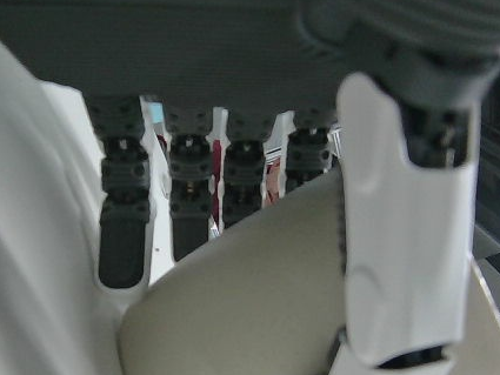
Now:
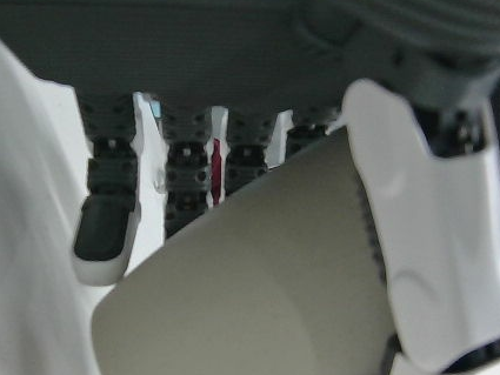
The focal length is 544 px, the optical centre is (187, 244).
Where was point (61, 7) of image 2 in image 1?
on the gripper
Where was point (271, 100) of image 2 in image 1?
on the gripper
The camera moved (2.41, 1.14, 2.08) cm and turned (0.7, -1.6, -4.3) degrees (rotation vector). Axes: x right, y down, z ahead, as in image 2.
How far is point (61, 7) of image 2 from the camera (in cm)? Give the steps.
Match in image 1: it moves with the camera, so can't triangulate
Depth ≈ 8.2 cm
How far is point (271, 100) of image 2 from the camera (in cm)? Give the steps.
Match in image 1: it moves with the camera, so can't triangulate
Depth ≈ 10.1 cm
